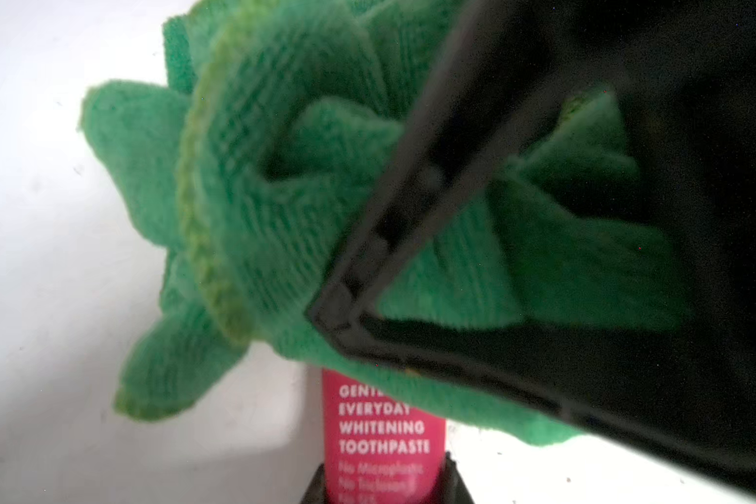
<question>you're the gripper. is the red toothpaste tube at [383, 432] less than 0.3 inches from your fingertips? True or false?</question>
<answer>false</answer>
